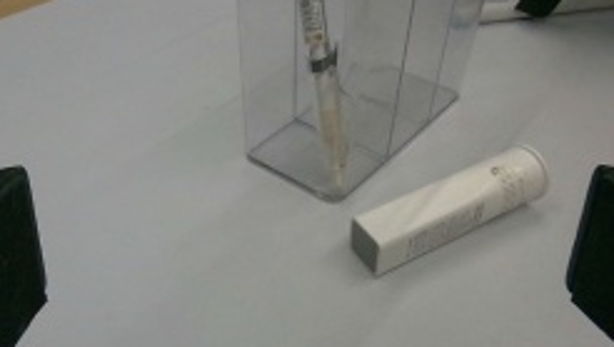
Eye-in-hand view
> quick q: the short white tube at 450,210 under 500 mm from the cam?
Yes
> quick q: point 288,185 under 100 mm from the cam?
No
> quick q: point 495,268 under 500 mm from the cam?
Yes
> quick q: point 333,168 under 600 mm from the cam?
Yes
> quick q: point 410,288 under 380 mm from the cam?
Yes
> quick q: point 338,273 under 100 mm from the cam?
No
